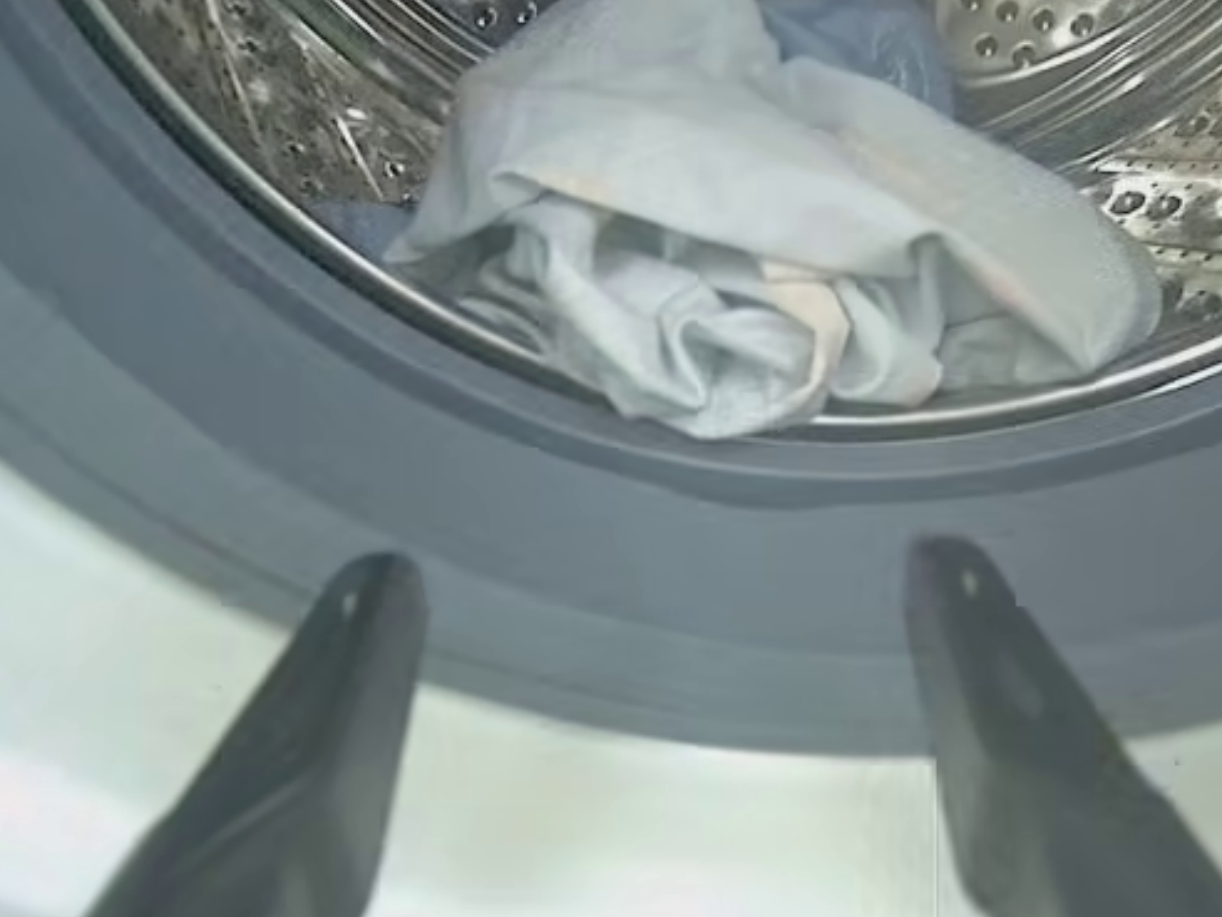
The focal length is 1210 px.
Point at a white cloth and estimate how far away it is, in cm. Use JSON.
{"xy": [748, 242], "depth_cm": 25.3}
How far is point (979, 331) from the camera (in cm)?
27.0
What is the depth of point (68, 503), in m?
0.18
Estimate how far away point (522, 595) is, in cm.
19.2
